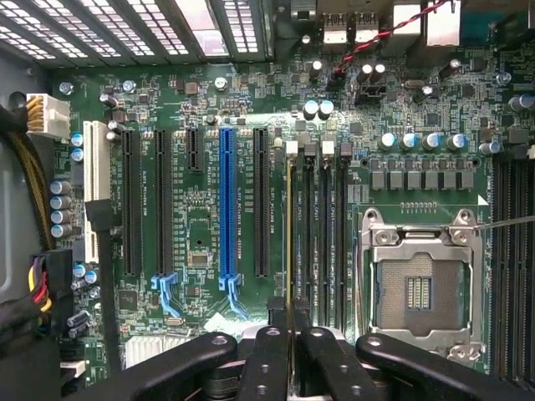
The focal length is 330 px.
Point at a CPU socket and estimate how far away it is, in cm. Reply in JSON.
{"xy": [419, 284], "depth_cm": 19.7}
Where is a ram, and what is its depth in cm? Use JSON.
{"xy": [289, 242], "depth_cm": 19.7}
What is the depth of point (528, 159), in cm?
18.2
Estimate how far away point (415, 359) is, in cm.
9.1
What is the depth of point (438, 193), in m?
0.20
